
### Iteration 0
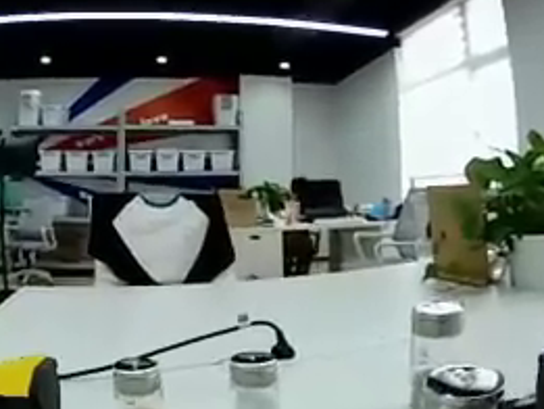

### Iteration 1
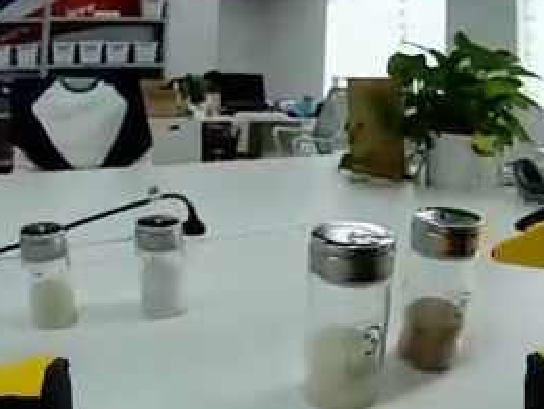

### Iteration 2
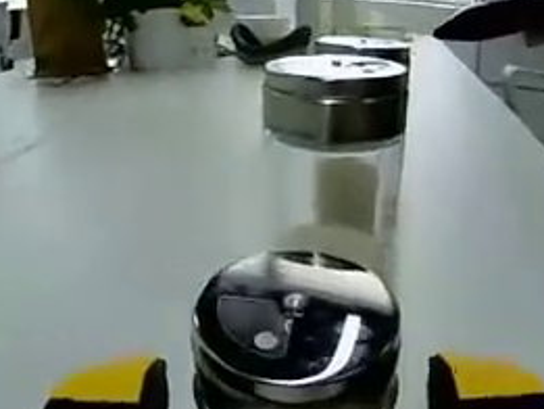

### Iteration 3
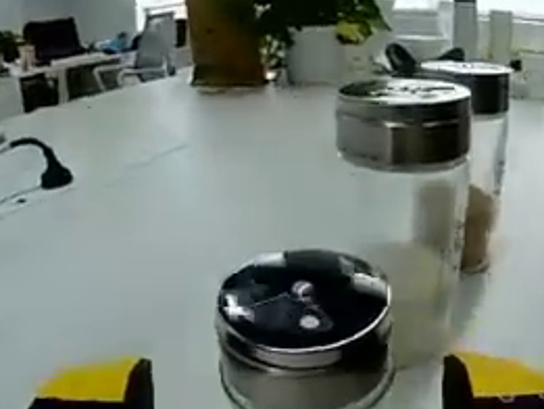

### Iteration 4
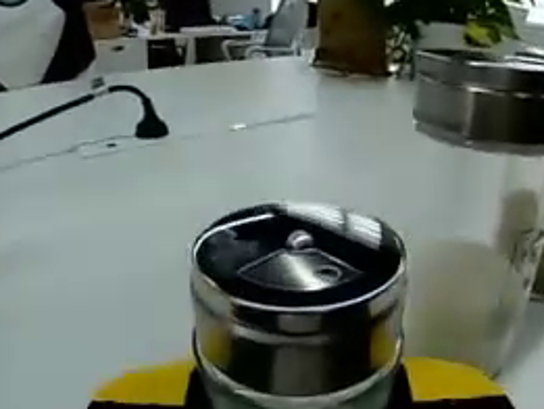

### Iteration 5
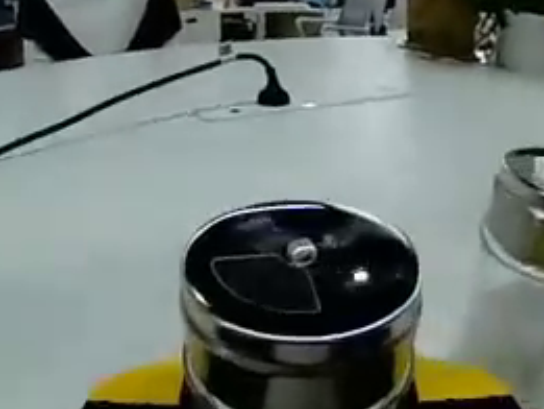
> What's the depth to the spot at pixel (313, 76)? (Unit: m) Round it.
0.6 meters from the camera.
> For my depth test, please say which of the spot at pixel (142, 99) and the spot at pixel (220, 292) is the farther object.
I think the spot at pixel (142, 99).
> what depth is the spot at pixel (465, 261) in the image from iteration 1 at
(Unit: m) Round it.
It's 0.3 meters away.
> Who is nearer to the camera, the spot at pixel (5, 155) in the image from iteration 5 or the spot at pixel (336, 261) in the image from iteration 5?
Closer: the spot at pixel (336, 261) in the image from iteration 5
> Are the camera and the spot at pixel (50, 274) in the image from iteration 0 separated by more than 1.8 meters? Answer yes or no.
yes
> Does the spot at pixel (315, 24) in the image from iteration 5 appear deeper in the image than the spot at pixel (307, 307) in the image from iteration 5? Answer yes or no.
yes
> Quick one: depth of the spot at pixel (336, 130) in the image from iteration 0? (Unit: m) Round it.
5.6 meters or so.
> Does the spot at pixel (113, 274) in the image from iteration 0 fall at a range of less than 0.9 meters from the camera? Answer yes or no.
no
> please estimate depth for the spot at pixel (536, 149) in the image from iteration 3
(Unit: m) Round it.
I'd say 0.4 meters.
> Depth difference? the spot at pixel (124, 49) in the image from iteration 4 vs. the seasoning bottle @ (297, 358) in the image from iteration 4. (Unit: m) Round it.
Roughly 2.4 meters farther from the camera.
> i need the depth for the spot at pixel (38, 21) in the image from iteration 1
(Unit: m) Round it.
Depth: 4.2 meters.
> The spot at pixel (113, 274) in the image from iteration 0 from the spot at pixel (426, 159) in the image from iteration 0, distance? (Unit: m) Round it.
It's about 3.4 meters.
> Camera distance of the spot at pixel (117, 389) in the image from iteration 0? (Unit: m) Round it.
About 0.4 meters.
